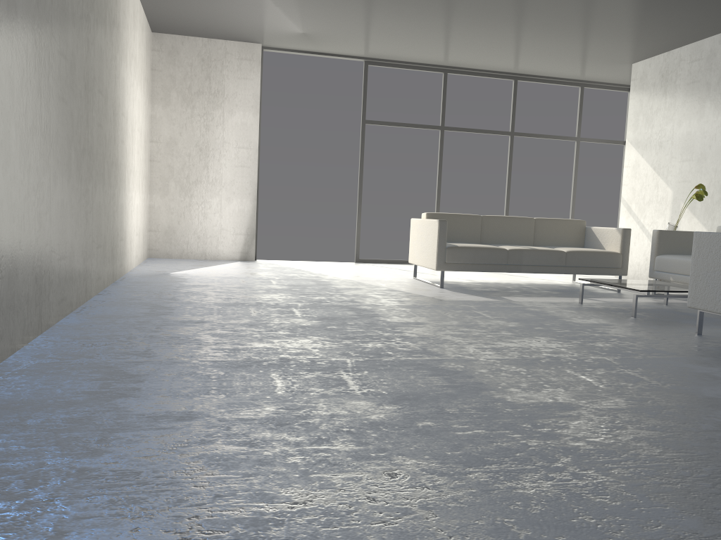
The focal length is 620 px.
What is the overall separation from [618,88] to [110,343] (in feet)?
25.6

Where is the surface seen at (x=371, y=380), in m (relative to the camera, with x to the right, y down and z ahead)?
(0.04, 0.40, 2.28)

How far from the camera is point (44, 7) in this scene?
8.90 ft

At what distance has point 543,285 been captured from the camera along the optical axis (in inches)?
238

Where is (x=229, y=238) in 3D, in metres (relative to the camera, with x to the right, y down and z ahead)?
(-1.52, -0.37, 7.28)

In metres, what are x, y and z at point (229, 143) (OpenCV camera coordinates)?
(-1.51, -1.46, 7.17)

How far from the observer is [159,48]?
22.7ft

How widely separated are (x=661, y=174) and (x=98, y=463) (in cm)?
673

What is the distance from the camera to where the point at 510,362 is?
8.75 feet

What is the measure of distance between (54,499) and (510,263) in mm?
4692

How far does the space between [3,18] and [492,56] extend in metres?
5.96

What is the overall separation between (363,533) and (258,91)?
21.8 feet

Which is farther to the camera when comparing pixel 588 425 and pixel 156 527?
pixel 588 425

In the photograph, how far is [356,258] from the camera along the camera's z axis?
7807mm

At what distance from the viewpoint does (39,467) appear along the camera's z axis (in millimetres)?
1396

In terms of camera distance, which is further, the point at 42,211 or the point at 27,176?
the point at 42,211

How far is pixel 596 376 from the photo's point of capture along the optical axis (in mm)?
2488

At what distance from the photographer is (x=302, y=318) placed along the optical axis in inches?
139

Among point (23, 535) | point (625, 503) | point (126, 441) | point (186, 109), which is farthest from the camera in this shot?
point (186, 109)

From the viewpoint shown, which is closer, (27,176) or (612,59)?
(27,176)

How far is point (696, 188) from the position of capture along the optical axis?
5.93m

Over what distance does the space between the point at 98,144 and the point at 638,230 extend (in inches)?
226

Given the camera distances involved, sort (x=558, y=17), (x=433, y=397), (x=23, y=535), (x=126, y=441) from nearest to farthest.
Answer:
(x=23, y=535), (x=126, y=441), (x=433, y=397), (x=558, y=17)
